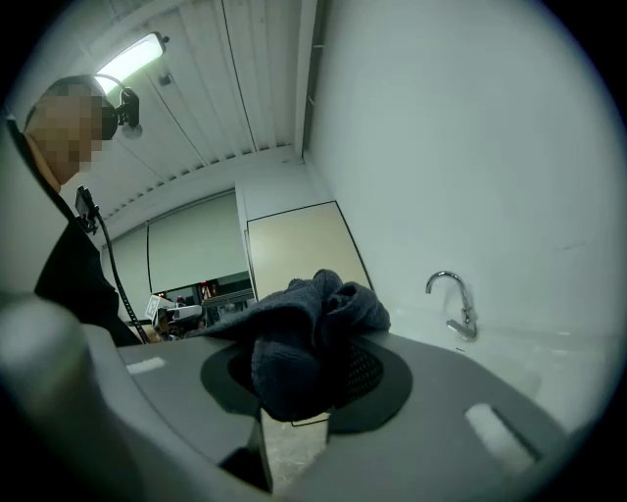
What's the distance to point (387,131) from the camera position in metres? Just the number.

0.58

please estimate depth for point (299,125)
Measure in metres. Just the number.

1.41

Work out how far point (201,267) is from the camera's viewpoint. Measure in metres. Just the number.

1.79

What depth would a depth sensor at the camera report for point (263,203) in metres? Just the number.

1.80

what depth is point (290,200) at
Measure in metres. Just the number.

1.82

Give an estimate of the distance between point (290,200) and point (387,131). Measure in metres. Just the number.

1.40

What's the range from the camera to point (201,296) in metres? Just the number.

1.81

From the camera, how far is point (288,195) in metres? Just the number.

1.84

